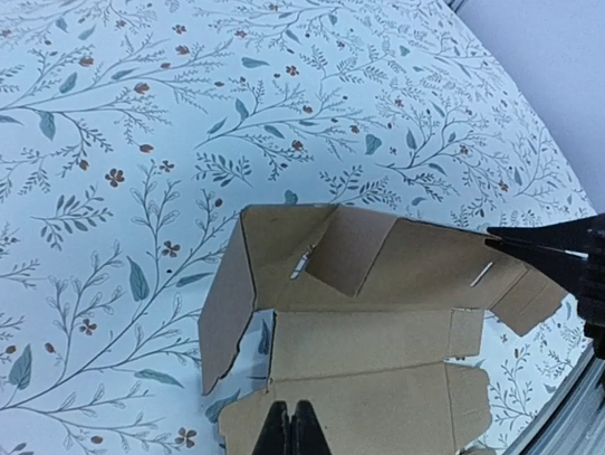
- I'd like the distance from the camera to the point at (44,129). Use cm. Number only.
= 28.0
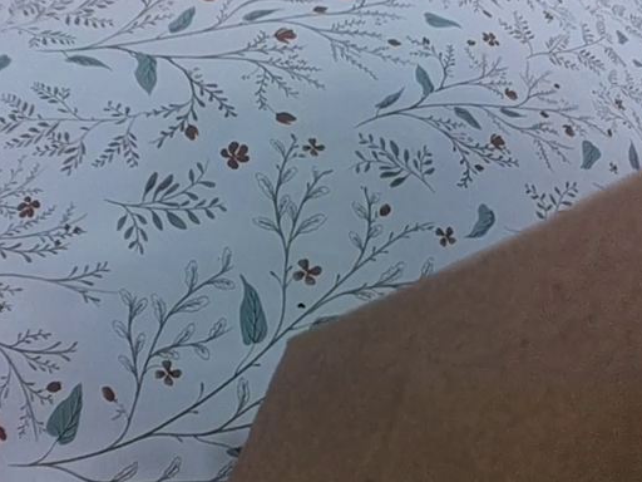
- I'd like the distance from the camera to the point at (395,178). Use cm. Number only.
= 24.9
